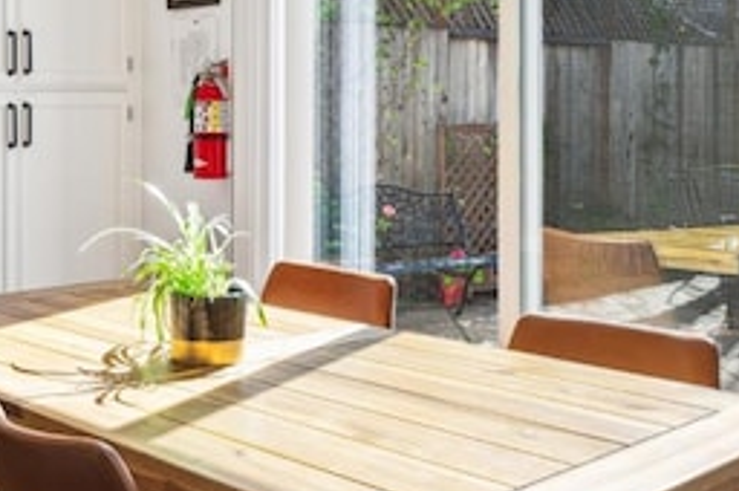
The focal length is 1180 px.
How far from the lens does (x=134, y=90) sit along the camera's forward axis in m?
4.14

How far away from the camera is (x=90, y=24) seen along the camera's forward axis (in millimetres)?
3986

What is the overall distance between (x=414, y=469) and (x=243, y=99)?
244 centimetres

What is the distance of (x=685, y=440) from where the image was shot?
1.57 m

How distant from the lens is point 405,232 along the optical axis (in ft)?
11.6

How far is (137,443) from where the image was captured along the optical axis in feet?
5.03

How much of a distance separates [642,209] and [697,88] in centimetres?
33

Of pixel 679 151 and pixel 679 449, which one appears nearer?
pixel 679 449

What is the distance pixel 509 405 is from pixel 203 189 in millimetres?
2392

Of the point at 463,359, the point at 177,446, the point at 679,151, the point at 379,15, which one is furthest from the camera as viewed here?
the point at 379,15

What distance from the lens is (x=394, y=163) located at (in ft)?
11.6

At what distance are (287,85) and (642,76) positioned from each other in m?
1.24

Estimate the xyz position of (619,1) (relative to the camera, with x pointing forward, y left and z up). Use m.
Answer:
(2.87, -0.61, 0.60)

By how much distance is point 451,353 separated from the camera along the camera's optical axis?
6.83 feet

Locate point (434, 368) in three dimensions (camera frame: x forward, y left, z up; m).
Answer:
(1.97, -0.10, -0.20)

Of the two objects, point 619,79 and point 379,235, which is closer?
point 619,79

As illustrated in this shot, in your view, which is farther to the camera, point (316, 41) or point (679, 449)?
point (316, 41)

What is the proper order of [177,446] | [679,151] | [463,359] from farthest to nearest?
[679,151] → [463,359] → [177,446]

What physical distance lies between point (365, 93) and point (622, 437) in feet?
7.15

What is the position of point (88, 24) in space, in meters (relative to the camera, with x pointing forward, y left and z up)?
(3.98, 0.98, 0.76)

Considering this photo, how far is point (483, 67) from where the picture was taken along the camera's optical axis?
10.6ft

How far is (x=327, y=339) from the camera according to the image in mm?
2201

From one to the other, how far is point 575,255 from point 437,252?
517mm
